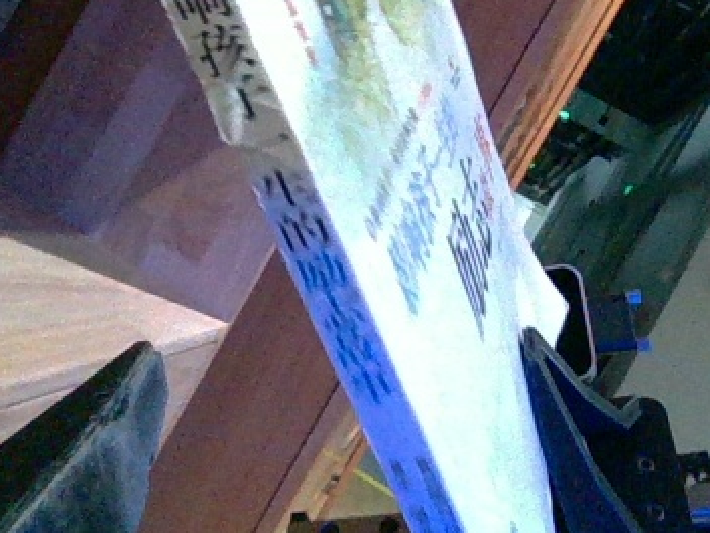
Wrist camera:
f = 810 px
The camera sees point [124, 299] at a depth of 68 cm.
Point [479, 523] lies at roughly 13 cm from the camera.
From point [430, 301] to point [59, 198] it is 73 cm.
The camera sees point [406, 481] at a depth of 12 cm.
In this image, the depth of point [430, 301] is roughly 14 cm.
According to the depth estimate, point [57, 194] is 80 cm from the camera.
